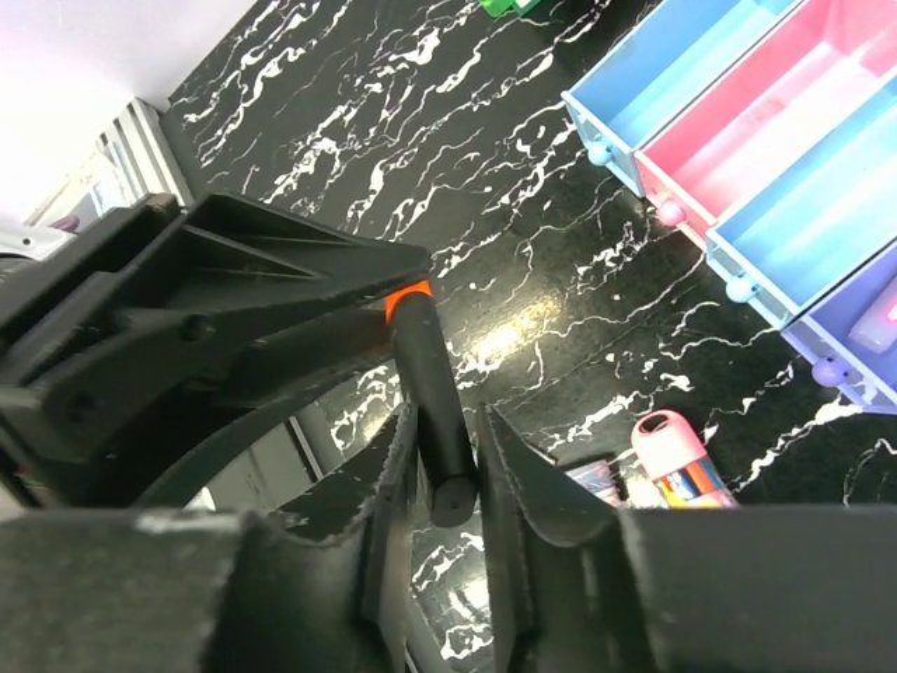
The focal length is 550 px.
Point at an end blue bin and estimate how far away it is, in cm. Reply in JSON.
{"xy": [820, 220], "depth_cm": 38.7}
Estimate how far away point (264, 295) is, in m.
0.17
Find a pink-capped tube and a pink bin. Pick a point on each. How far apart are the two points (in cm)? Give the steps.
Pink-capped tube: at (670, 452), depth ≈ 37.4 cm
Pink bin: at (830, 55), depth ≈ 39.8 cm
Gap in the image plane ≈ 31.3 cm
Depth gap = 39.8 − 37.4 = 2.4 cm
Straight-line distance = √(gap in the image plane² + depth gap²) = √(31.3² + 2.4²) = 31.4 cm
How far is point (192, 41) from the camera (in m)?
0.70
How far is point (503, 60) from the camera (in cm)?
51.3
